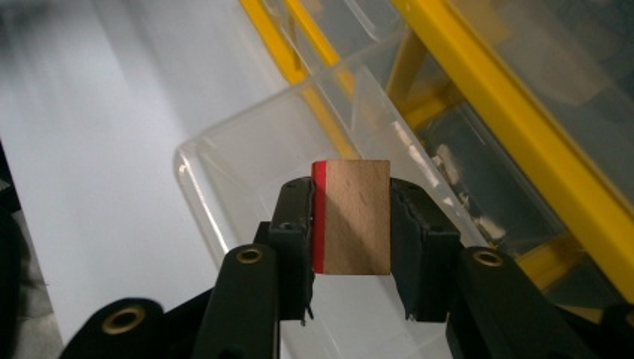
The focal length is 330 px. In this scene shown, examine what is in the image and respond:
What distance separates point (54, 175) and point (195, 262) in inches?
6.78

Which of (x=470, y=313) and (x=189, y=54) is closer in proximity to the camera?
(x=470, y=313)

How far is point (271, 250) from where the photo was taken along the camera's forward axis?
68mm

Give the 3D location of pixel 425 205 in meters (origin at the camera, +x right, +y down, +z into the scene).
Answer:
(0.026, 0.006, 0.077)

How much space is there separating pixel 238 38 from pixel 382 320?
0.327 meters

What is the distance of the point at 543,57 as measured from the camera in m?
0.089

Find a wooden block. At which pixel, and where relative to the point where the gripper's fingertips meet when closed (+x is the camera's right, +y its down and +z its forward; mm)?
(353,217), offset (1, 3, -30)

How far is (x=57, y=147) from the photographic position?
0.330 meters

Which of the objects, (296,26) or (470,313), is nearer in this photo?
(470,313)

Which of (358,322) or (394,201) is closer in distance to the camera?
(394,201)

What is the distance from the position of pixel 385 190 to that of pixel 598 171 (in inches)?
2.28

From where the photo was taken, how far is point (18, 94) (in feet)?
1.140

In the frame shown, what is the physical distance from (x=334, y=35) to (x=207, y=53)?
0.695ft

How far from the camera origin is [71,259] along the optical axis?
0.299 meters

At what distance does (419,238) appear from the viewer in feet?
0.225

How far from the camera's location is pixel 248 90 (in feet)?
1.134

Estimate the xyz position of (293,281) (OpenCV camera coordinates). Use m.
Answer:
(-0.005, 0.023, 0.071)

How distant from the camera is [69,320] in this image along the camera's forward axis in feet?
0.933
